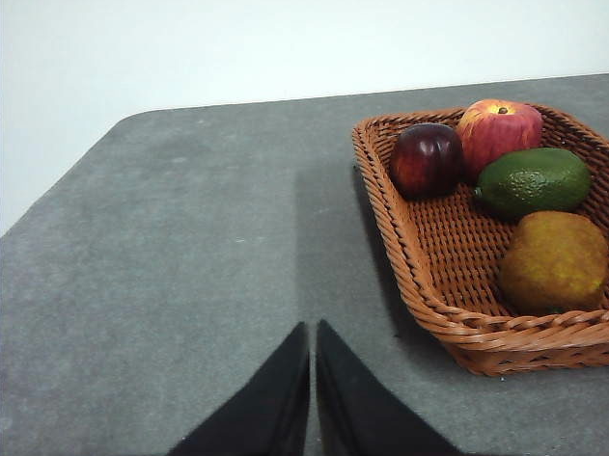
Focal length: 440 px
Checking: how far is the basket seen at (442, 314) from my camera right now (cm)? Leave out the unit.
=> 20.4
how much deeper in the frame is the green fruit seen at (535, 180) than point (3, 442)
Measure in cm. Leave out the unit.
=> 8.4
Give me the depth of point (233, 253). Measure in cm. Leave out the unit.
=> 35.8
